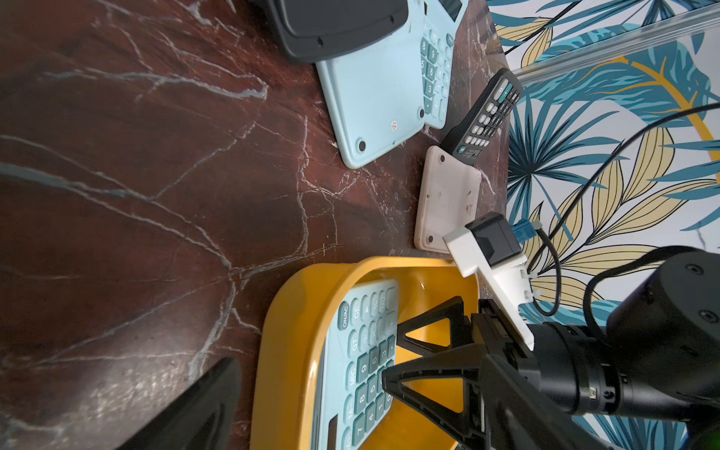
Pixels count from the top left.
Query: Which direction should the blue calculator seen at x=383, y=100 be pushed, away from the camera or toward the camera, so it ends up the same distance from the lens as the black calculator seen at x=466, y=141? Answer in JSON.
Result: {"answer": "away from the camera"}
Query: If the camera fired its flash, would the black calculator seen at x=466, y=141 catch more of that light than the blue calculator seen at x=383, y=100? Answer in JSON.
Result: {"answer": "no"}
